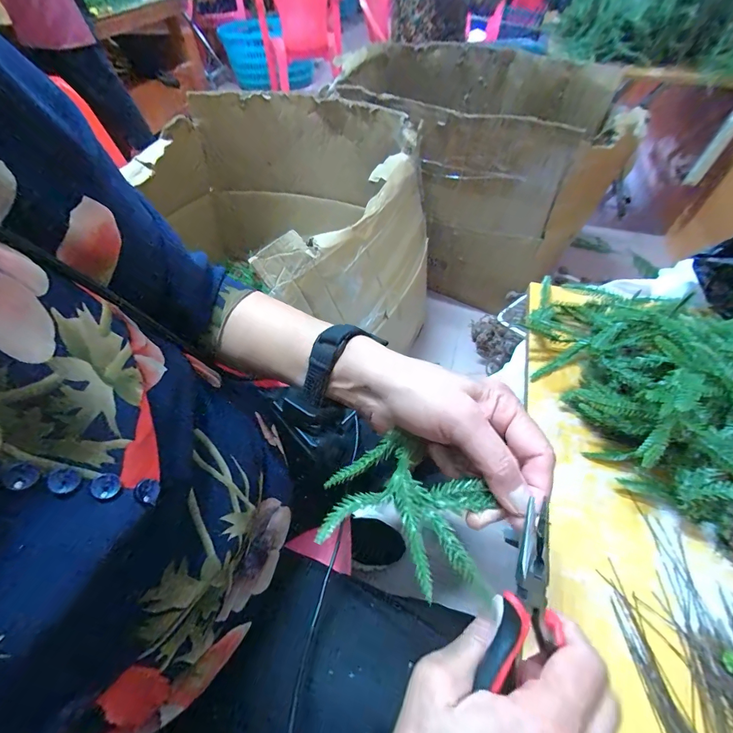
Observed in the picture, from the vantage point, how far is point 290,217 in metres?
1.15

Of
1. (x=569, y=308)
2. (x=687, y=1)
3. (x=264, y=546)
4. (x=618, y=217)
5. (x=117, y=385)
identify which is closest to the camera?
(x=117, y=385)

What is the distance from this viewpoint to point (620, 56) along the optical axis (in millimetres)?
1021

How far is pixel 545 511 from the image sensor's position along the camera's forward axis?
18.3 cm

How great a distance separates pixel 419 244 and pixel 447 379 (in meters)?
0.79

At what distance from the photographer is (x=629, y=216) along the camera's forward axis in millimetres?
1523

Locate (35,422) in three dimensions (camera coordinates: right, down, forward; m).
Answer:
(-0.149, 0.025, 0.159)

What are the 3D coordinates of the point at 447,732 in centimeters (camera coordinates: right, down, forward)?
(3.4, 15.4, 14.8)

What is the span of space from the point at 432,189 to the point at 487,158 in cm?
14.7

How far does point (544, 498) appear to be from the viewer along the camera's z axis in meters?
0.18

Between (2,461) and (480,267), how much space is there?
1.04m

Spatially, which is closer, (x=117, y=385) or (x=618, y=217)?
(x=117, y=385)

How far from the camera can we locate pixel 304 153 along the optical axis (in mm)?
1067

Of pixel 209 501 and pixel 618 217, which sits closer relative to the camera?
pixel 209 501

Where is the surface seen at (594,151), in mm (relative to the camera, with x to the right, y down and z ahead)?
(491, -464, 761)

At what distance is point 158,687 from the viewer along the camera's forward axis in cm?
22.5

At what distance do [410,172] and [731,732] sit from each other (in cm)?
85.9

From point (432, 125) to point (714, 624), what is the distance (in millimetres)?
900

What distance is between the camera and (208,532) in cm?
24.6

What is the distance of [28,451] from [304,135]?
1.13 meters

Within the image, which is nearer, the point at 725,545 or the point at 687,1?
the point at 725,545

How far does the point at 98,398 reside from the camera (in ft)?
0.57

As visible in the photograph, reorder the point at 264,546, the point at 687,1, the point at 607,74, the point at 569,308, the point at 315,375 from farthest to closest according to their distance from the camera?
the point at 607,74 > the point at 687,1 > the point at 569,308 > the point at 264,546 > the point at 315,375
